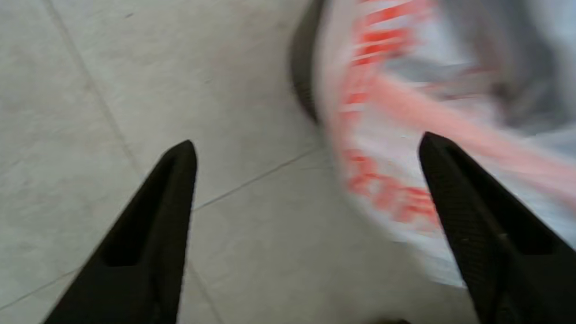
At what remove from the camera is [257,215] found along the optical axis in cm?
49.6

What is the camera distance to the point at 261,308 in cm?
50.7

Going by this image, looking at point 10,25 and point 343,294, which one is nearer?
point 10,25

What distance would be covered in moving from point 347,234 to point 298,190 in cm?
9.4

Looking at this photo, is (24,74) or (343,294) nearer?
(24,74)

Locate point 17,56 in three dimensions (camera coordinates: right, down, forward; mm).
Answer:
(-309, -120, 418)

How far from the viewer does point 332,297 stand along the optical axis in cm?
52.7

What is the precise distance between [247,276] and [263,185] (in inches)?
4.94

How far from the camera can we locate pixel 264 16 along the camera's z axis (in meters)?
0.475

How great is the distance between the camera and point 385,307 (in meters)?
0.544

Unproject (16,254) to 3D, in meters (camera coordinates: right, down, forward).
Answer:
(-0.328, 0.112, 0.440)

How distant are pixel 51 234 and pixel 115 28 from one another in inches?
10.26

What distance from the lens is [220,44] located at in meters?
0.466

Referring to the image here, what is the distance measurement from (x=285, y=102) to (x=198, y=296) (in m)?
0.279

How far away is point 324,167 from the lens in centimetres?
51.0

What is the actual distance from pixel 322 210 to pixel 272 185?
77mm

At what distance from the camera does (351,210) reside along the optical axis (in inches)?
20.66

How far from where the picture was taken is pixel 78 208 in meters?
0.450

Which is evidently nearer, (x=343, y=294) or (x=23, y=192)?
(x=23, y=192)

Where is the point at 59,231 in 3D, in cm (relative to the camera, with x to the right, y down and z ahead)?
(-27.9, 8.5, 44.8)

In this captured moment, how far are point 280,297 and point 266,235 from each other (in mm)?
88
